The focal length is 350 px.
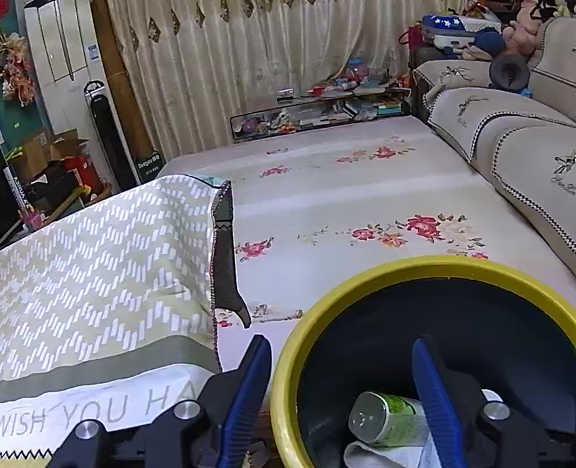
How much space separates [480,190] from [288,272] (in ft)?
2.71

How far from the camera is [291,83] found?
8.357 feet

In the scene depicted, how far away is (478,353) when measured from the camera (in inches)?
10.70

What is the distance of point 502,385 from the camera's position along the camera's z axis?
25.8 cm

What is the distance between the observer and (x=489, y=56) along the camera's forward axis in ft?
5.24

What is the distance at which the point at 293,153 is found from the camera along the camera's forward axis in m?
1.94

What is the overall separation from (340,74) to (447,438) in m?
2.69

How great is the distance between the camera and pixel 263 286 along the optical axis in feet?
3.38

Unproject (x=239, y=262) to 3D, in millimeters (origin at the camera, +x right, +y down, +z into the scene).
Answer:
(-165, 93, 1163)

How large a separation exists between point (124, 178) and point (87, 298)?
227.2 centimetres

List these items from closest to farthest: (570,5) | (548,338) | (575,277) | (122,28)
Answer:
(548,338) < (575,277) < (570,5) < (122,28)

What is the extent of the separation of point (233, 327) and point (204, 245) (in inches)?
23.51

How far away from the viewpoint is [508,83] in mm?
1507

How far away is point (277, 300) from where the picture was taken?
0.96m

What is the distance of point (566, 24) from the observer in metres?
1.12

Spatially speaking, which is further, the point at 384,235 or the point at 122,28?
the point at 122,28

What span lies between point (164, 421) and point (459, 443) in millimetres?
68

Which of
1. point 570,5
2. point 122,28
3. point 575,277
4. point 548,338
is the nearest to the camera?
point 548,338

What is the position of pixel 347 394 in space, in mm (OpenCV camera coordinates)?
(53, 150, 299)

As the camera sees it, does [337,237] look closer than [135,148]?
Yes

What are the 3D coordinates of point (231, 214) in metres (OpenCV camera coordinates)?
(-0.076, -0.026, 0.468)

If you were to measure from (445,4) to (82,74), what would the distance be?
8.824 ft

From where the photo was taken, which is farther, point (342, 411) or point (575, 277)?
point (575, 277)
